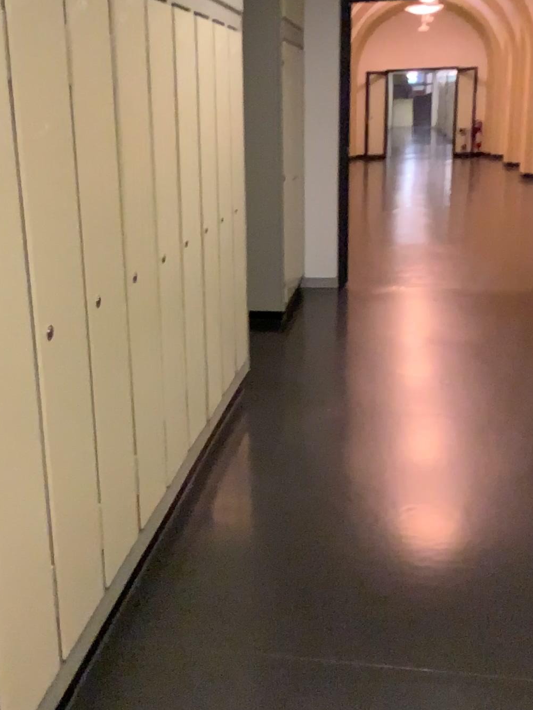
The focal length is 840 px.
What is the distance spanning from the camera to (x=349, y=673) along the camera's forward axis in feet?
7.33

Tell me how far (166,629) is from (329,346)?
2.77 meters

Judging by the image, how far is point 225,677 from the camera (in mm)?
2214

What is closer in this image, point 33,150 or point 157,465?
point 33,150

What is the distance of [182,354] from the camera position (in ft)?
9.83

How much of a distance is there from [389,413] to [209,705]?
2.10 metres

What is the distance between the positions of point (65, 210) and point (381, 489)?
72.8 inches

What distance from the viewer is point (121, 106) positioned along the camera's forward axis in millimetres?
2218

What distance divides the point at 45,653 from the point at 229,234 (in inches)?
86.9

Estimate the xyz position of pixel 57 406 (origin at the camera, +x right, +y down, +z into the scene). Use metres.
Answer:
(-0.46, 0.11, 1.86)

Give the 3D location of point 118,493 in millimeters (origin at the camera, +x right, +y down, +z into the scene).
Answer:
(-413, 385, 2346)

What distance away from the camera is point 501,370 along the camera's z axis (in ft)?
14.9

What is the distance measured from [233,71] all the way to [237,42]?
0.17 meters

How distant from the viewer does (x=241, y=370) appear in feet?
13.7

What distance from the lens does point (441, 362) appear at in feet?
15.3

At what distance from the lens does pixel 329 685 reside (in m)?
2.19

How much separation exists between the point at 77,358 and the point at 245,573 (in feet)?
3.53

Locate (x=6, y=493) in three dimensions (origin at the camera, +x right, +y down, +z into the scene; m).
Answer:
(-0.51, 0.27, 1.65)

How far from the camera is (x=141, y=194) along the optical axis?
7.91ft
